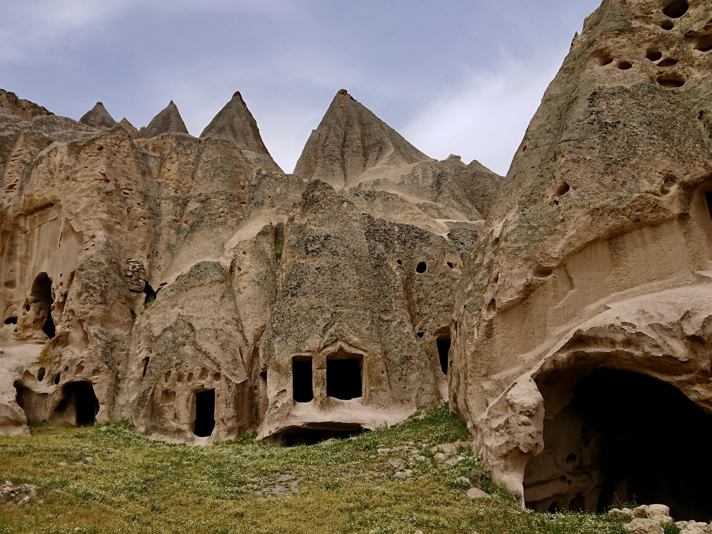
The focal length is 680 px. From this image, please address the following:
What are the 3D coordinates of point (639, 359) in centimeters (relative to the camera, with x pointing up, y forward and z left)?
(-149, 1125, -454)

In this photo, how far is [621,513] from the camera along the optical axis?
10034 millimetres

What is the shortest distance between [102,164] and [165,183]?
2.77 metres

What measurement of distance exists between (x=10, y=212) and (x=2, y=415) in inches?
420

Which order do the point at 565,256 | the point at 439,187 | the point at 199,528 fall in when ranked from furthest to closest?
1. the point at 439,187
2. the point at 565,256
3. the point at 199,528

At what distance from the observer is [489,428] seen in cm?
1225

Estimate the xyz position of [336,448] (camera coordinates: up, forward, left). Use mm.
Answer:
(-4011, 15080, 431)

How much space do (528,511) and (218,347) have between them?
10.9 m

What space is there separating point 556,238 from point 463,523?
18.8ft

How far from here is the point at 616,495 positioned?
13.9 meters

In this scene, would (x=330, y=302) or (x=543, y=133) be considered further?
(x=330, y=302)

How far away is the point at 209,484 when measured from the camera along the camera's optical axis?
41.8ft

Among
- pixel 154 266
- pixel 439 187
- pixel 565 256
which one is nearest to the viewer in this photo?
pixel 565 256

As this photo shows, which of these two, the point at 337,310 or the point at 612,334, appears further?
the point at 337,310

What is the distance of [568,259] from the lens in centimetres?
1297

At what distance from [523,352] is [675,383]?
108 inches

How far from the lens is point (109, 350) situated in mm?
20557

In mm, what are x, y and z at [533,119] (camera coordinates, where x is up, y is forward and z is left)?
(3492, 16414, -4194)

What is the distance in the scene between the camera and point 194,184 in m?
26.2

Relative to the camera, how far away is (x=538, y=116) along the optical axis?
16.3 metres

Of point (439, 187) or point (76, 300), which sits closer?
point (76, 300)

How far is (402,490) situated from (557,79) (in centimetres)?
1079

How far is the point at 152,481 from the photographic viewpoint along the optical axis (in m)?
12.7
